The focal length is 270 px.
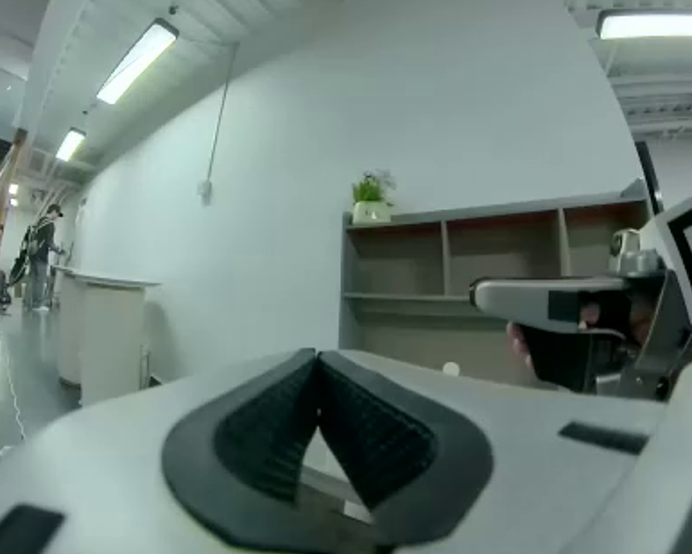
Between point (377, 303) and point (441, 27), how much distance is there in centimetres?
125.8

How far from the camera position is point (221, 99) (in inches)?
61.04

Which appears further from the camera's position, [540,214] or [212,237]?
[212,237]

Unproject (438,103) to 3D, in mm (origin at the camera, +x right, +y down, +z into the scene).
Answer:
(379, -662, 898)

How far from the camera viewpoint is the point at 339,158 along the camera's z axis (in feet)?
3.54

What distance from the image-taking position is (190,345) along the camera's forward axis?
1.42 metres

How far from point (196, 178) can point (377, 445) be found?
1.91 m

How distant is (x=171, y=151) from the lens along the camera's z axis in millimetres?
1786

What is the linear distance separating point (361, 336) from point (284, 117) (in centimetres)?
116.1

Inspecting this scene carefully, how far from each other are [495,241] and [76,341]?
1.79 metres

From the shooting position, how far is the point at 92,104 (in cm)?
187.9

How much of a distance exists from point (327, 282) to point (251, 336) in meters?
0.47

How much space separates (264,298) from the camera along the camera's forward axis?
120.3 centimetres

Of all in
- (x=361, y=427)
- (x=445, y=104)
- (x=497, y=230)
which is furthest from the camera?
(x=445, y=104)

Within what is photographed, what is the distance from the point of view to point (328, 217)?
1.08 metres

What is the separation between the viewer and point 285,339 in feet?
3.72

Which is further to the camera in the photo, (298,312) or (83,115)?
(83,115)

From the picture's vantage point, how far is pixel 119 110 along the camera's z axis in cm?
209.2

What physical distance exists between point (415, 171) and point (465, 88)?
1.320 feet

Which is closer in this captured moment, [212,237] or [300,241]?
[300,241]

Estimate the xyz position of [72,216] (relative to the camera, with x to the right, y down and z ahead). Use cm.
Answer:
(-463.5, -81.5, 321.9)

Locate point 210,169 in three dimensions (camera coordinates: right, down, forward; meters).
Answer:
(-0.861, -0.664, 1.491)

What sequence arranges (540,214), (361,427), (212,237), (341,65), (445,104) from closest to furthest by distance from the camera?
(361,427) < (540,214) < (445,104) < (341,65) < (212,237)
